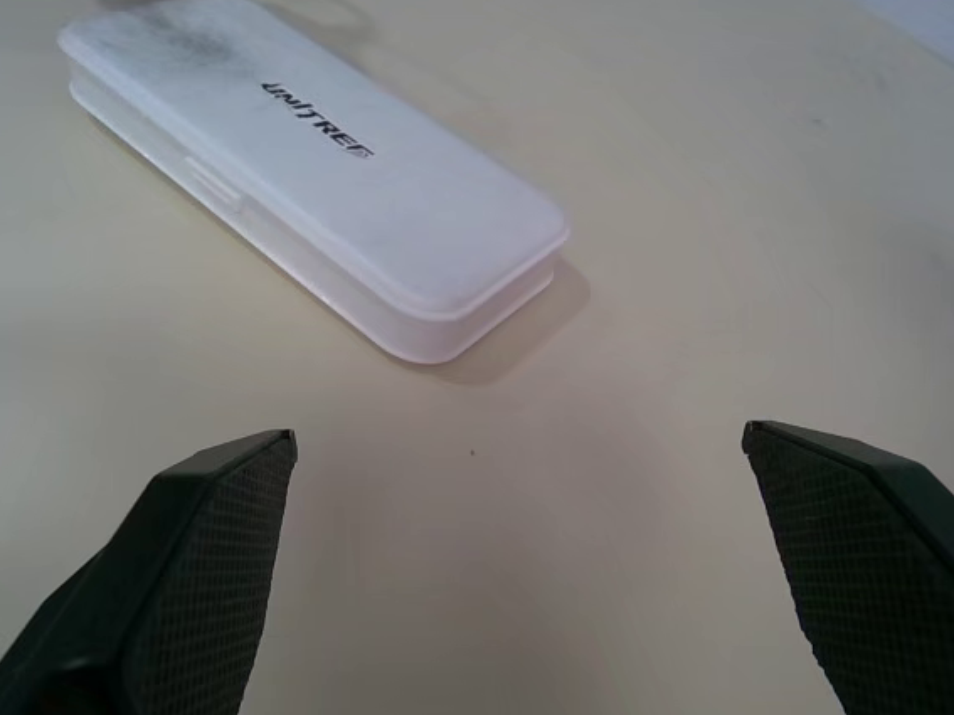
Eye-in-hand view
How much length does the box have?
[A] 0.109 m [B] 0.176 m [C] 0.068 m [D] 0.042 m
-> [B] 0.176 m
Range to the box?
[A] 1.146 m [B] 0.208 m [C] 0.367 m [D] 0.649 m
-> [B] 0.208 m
